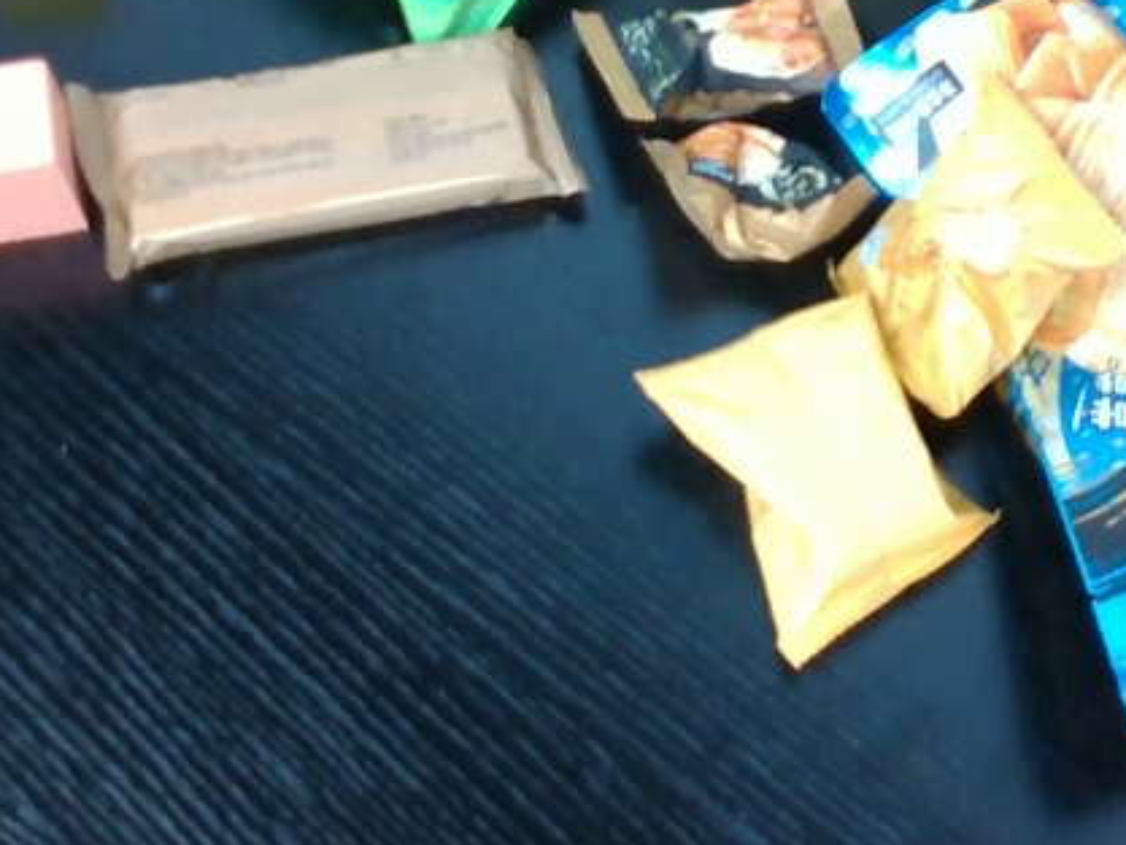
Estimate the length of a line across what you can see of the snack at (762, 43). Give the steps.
Actual span ≈ 8.3 cm
Edges: (600, 74), (855, 26)
Span in pixels = √((855 - 600)² + (74 - 26)²) = 259 px
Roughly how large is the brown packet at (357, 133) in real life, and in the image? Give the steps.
Actual span ≈ 13.3 cm
Edges: (87, 182), (549, 99)
Span in pixels = √((549 - 87)² + (182 - 99)²) = 469 px
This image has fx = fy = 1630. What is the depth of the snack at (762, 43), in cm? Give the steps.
Distance from the camera = focal length · actual span / span in pixels = 1630 · 8.3 / 259 = 52.2 cm
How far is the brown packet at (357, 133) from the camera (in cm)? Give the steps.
Distance from the camera = focal length · actual span / span in pixels = 1630 · 13.3 / 469 = 46.2 cm
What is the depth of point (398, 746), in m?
0.416
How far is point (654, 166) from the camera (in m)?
0.502
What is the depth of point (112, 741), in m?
0.406
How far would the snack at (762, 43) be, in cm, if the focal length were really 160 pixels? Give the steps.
Distance from the camera = focal length · actual span / span in pixels = 160 · 8.3 / 259 = 5.1 cm
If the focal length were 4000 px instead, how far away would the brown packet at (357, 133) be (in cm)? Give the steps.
Distance from the camera = focal length · actual span / span in pixels = 4000 · 13.3 / 469 = 113.4 cm
